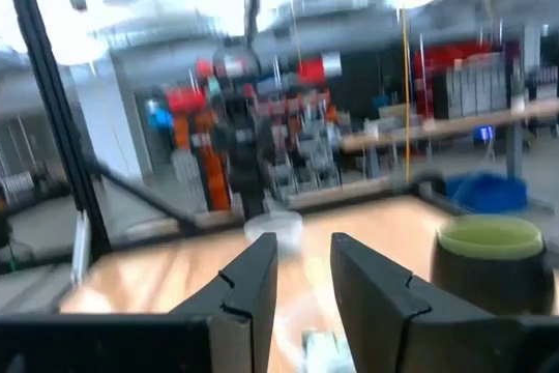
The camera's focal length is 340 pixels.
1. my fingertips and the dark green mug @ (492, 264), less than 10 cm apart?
No
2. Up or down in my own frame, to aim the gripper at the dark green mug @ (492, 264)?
Down
